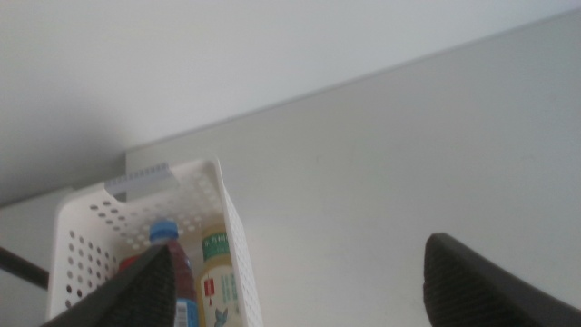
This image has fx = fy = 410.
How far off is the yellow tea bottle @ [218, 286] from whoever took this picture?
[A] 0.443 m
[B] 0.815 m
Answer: [A]
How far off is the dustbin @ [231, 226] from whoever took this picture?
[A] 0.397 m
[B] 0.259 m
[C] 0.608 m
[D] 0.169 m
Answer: [A]
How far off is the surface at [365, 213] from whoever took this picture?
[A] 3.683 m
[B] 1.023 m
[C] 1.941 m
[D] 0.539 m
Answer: [D]
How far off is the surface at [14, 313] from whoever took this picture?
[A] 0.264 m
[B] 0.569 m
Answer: [B]
